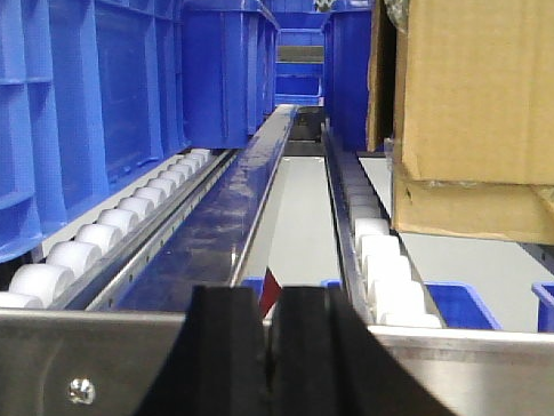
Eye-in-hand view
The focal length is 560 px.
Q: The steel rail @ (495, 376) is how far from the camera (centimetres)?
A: 19.6 centimetres
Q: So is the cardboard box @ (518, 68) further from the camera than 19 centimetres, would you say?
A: Yep
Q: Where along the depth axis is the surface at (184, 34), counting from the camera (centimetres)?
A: 59.5 centimetres
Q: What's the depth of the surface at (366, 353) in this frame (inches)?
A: 3.5 inches
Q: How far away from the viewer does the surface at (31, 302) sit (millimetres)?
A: 252 millimetres
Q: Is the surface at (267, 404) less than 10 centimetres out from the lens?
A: Yep
